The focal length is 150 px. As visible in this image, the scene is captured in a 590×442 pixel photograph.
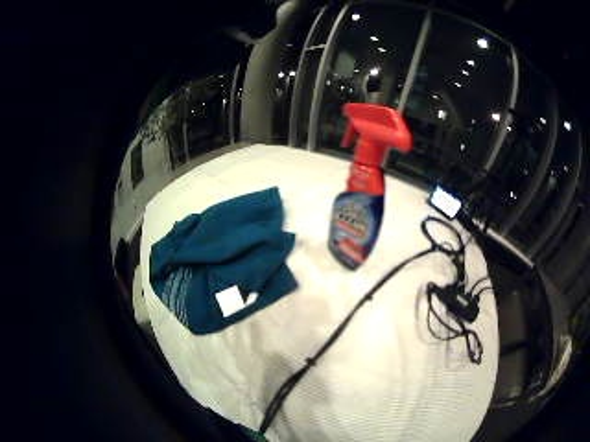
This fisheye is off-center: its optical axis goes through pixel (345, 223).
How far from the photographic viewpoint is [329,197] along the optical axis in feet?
1.411

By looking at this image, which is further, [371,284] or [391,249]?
[391,249]

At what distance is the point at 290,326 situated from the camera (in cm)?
16.8

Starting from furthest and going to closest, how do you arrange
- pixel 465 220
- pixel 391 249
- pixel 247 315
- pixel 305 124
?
pixel 305 124 → pixel 465 220 → pixel 391 249 → pixel 247 315

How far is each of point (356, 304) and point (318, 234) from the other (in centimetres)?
16.7

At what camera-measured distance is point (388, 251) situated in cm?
31.9

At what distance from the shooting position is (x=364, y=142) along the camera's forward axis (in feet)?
0.463

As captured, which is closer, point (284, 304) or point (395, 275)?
point (284, 304)

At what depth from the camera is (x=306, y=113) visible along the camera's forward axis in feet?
4.631

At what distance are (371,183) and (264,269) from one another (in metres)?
0.212

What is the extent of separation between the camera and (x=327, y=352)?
15.1 centimetres

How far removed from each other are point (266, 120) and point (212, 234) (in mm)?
2050

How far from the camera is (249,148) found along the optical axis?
71.6cm

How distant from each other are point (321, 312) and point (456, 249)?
0.416 meters

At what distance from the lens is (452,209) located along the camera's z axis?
50.4 centimetres

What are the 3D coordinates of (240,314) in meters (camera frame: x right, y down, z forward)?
(-0.152, 0.132, 0.155)

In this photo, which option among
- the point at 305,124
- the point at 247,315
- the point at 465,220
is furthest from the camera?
the point at 305,124

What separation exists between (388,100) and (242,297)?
1598 mm

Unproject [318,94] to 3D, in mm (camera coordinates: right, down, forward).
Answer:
(-283, -1301, 1147)

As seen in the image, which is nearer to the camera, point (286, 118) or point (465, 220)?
point (465, 220)

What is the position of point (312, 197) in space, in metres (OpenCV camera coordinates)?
(-0.093, -0.070, 0.413)

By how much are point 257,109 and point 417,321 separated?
229.7 centimetres

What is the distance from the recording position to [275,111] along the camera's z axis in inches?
56.85
